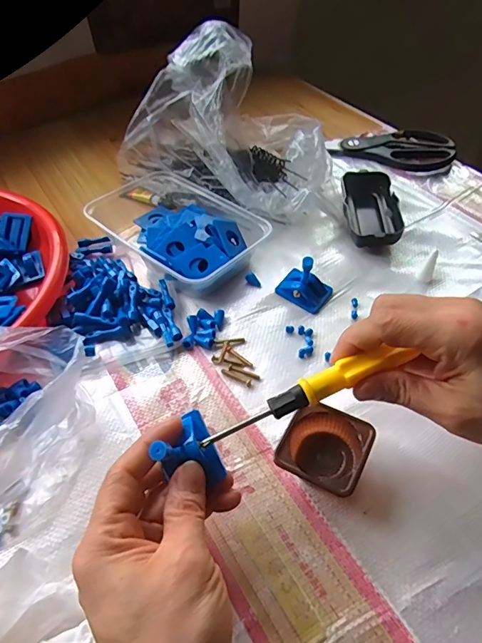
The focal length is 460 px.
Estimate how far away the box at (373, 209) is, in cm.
47.9
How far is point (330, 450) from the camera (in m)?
0.293
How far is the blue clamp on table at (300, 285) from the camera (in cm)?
41.2
